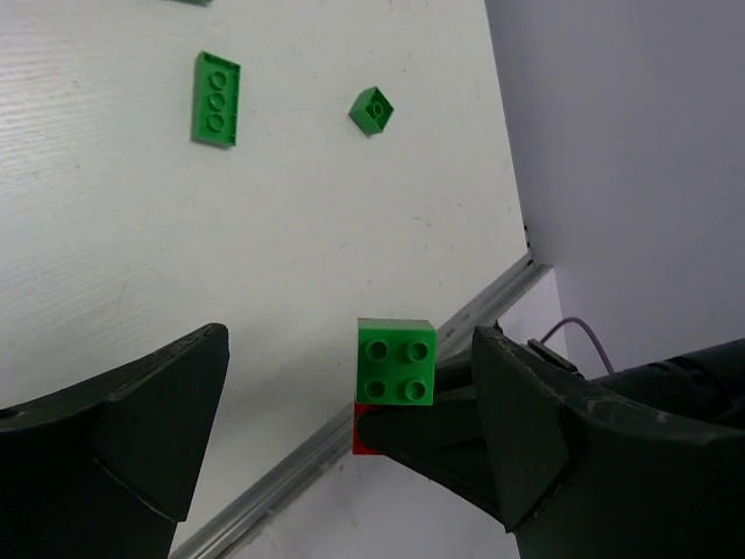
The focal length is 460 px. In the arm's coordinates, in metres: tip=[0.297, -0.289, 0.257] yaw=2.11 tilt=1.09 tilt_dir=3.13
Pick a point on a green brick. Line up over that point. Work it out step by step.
Green brick: pixel (397, 349)
Spot straight below the gripper: (119, 301)
Offset right in the image ≈ 0.038 m
Offset up in the image ≈ -0.011 m
Image right, in the arm's axes = (cos(yaw), sin(yaw)) = (cos(2.11), sin(2.11)) = (-0.513, 0.858)
Image up, in the arm's axes = (-sin(yaw), cos(yaw)) = (-0.858, -0.513)
Move = offset right × image right + offset up × image up = 0.038 × (-0.513, 0.858) + (-0.011) × (-0.858, -0.513) = (-0.010, 0.038) m
Goal = tip + move = (0.297, -0.289) + (-0.010, 0.038) = (0.287, -0.251) m
Distance to move = √((-0.010)² + 0.038²) = 0.039 m
Lined up before moving (within 0.02 m)? 0.039 ≥ 0.02, so no
